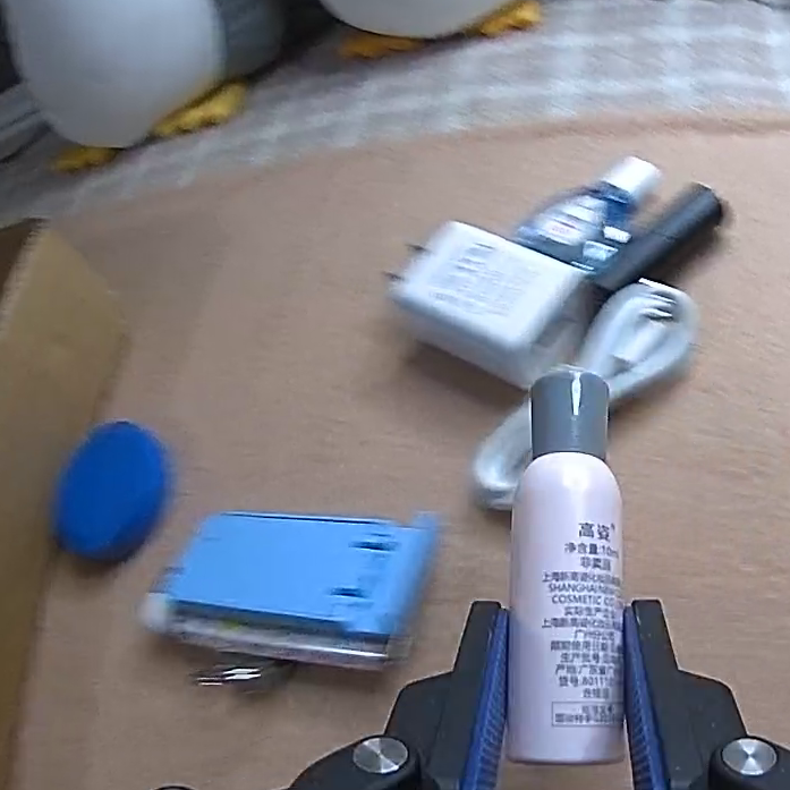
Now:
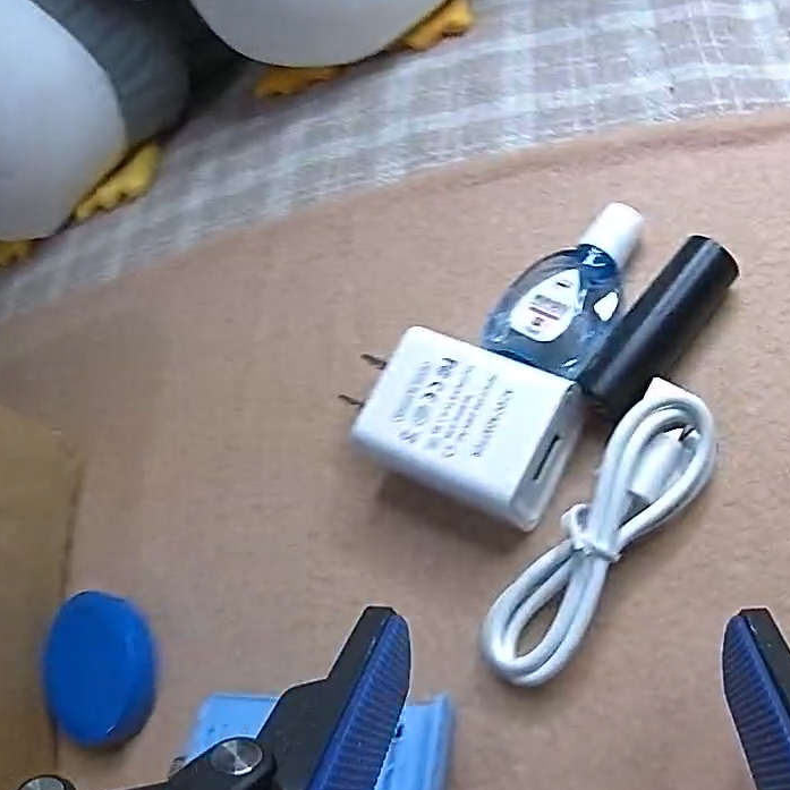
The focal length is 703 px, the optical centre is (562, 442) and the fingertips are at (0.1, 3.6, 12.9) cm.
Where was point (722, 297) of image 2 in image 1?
[712, 236]
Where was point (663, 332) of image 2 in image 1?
[661, 251]
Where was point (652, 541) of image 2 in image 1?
[630, 409]
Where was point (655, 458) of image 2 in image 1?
[642, 336]
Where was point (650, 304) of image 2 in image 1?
[652, 230]
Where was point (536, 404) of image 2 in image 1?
[551, 285]
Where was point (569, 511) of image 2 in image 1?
[561, 366]
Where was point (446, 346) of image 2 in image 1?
[479, 236]
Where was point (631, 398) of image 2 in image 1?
[628, 287]
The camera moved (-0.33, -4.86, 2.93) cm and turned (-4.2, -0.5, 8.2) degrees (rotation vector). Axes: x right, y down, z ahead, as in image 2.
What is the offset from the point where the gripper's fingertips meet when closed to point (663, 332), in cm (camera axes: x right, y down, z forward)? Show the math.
In image 1: (661, 251)
Lens distortion: small
With the camera's turn undone = (661, 251) rotated by (4.2, 0.5, -8.2) degrees = (637, 181)
Disparity in y = 181 - 332 = -151 px
Pixels from centre = 181 - 442 = -261 px
Depth = (focal length × move down - pixels from centre × move ahead) / disparity = (703 × (-4.86) - (-261) × 2.93) / (-151) = (-3416.58 - (-764.73)) / (-151) = -2651.85 / (-151) = 17.6 cm
Right of the camera = (x - centre x) × depth / focal length = (663 - 562) × 17.6 / 703 = 2.5 cm
Down from the camera = (y - centre y) × depth / focal length = (332 - 442) × 17.6 / 703 = -2.8 cm
From the fingertips = (right, down, depth) - fingertips = (2.5, -2.8, 17.6) - (0.1, 3.6, 12.9) = (2.4, -6.4, 4.7) cm
If I closed now, would that point be between the fingertips? no
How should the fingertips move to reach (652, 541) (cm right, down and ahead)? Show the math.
In image 1: (630, 409)
Lens distortion: small
With the camera's turn undone = (630, 409) rotated by (4.2, 0.5, -8.2) degrees = (628, 347)
Disparity in y = 347 - 541 = -194 px
Pixels from centre = 347 - 442 = -95 px
Depth = (focal length × move down - pixels from centre × move ahead) / disparity = (703 × (-4.86) - (-95) × 2.93) / (-194) = (-3416.58 - (-278.35)) / (-194) = -3138.23 / (-194) = 16.2 cm
Right of the camera = (x - centre x) × depth / focal length = (652 - 562) × 16.2 / 703 = 2.1 cm
Down from the camera = (y - centre y) × depth / focal length = (541 - 442) × 16.2 / 703 = 2.3 cm
From the fingertips = (right, down, depth) - fingertips = (2.1, 2.3, 16.2) - (0.1, 3.6, 12.9) = (2.0, -1.3, 3.3) cm
If I closed now, would that point be between the fingertips? no
